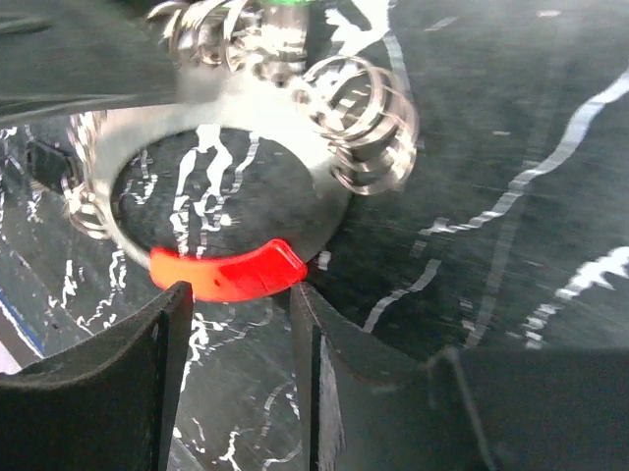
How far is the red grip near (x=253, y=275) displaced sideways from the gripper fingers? right: 0.5 centimetres
